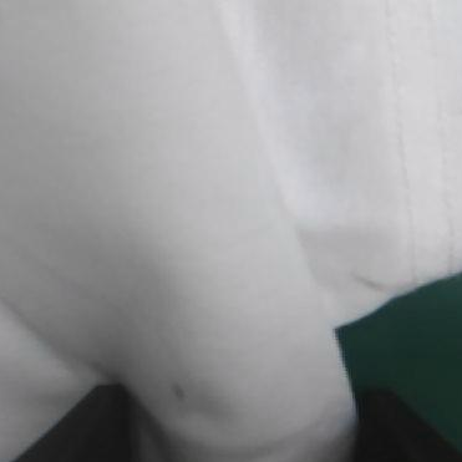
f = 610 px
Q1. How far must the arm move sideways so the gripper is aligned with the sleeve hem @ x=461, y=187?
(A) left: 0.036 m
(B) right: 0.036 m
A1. (B)

